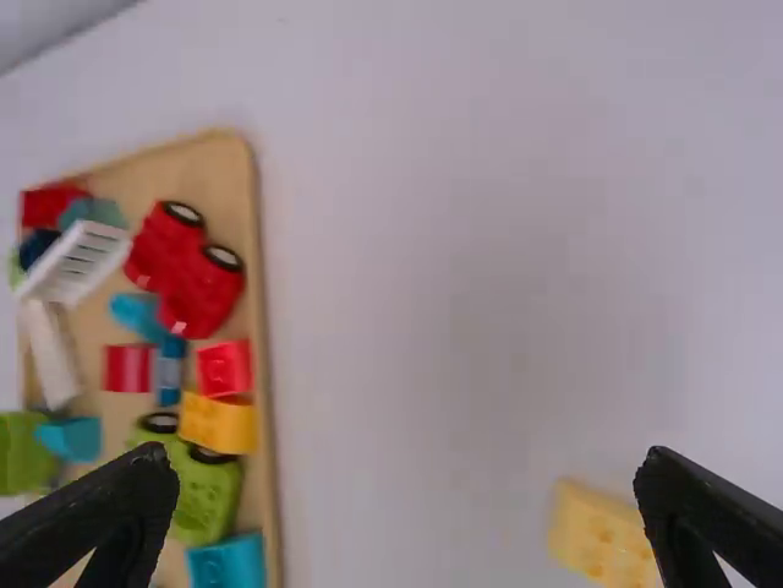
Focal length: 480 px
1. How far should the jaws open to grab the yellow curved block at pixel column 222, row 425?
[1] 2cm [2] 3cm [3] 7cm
[2] 3cm
